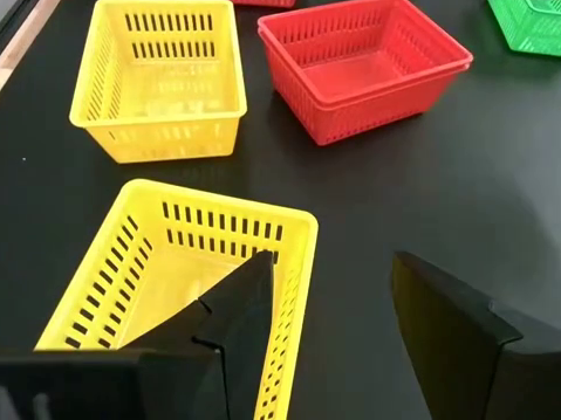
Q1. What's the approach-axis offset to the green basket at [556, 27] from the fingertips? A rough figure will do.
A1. Measured along the approach axis, the fingertips are short of the green basket at [556, 27] by 14 in.

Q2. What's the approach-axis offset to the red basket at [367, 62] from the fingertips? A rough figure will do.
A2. Measured along the approach axis, the fingertips are short of the red basket at [367, 62] by 13 in.

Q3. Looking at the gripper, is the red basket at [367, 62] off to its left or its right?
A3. The lateral correction needed for the red basket at [367, 62] is to the right.

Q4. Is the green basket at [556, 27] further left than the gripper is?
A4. no

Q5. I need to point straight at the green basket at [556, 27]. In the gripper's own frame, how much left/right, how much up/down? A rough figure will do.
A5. Aligning the claw with the green basket at [556, 27] in the gripper's own frame takes 10 in right and 4 in up.

